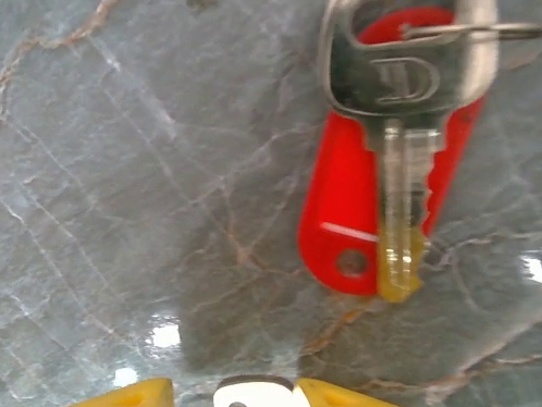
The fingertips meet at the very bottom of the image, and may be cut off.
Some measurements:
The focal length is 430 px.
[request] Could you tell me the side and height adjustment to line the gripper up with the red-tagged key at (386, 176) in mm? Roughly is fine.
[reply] Right by 25 mm; up by 51 mm
